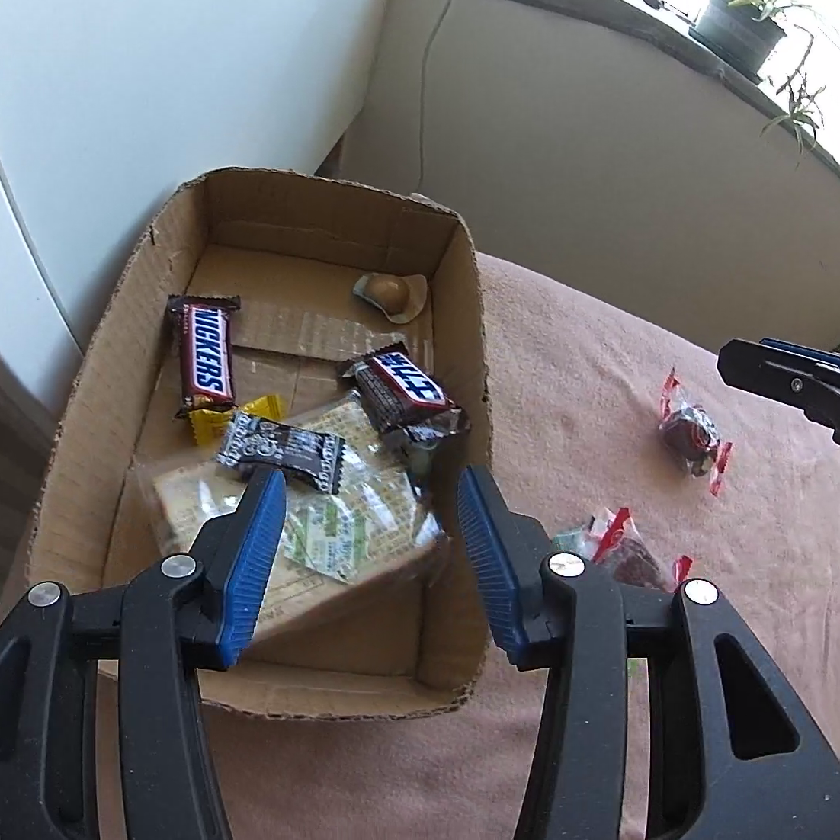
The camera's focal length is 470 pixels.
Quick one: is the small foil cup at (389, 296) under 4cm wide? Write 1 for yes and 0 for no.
1
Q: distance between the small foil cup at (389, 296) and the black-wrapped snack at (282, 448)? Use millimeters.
about 127mm
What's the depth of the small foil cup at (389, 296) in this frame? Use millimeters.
about 280mm
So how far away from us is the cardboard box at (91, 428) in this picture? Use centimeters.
about 17.5cm
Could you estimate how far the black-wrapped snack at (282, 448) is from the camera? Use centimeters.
about 18.7cm
